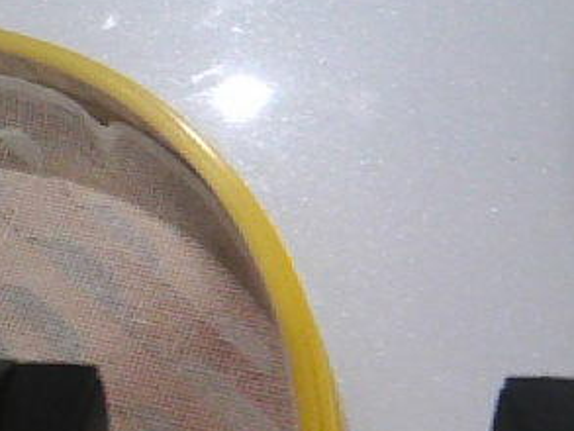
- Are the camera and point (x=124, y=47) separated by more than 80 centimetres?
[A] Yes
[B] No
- [B] No
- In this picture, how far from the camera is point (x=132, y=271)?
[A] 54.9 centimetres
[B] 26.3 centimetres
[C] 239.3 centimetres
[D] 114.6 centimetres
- [B] 26.3 centimetres
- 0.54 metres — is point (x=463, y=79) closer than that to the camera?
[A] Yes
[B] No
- [A] Yes
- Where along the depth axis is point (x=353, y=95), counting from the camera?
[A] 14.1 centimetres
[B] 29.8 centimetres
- [B] 29.8 centimetres
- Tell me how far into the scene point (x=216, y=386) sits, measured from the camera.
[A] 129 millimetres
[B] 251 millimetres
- [B] 251 millimetres
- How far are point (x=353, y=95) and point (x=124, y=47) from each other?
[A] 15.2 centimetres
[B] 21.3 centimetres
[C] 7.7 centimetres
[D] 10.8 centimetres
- [C] 7.7 centimetres
